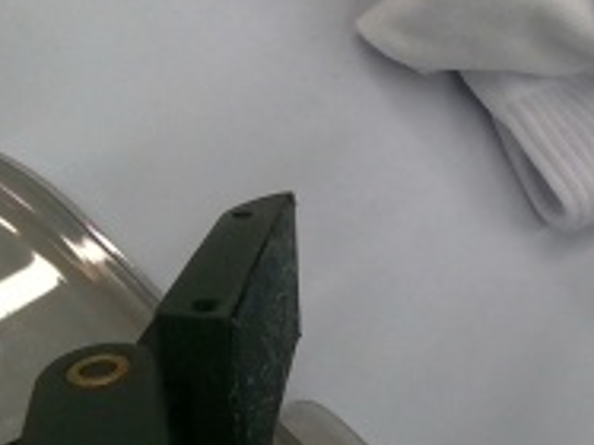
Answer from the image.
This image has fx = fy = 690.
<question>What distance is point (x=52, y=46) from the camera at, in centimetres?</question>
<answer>16.3</answer>
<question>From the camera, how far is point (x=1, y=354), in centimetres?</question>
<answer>13.6</answer>
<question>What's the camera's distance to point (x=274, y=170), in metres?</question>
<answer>0.166</answer>
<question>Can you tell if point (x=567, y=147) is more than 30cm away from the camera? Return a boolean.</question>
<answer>False</answer>
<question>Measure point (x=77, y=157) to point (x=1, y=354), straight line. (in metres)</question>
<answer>0.044</answer>
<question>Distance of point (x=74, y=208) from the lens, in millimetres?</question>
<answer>151</answer>
